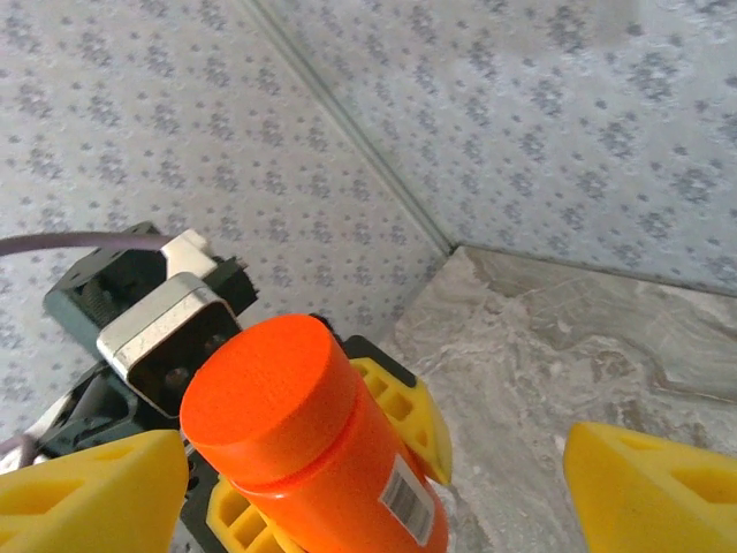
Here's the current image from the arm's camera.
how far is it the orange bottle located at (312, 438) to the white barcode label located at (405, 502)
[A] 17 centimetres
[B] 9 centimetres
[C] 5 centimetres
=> [C] 5 centimetres
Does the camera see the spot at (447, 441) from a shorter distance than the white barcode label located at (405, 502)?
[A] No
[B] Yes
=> [A] No
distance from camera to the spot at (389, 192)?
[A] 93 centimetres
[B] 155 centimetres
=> [A] 93 centimetres
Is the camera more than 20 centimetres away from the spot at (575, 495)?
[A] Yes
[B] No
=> [B] No
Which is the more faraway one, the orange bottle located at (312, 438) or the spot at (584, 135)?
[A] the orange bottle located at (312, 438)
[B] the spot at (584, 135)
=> [B] the spot at (584, 135)
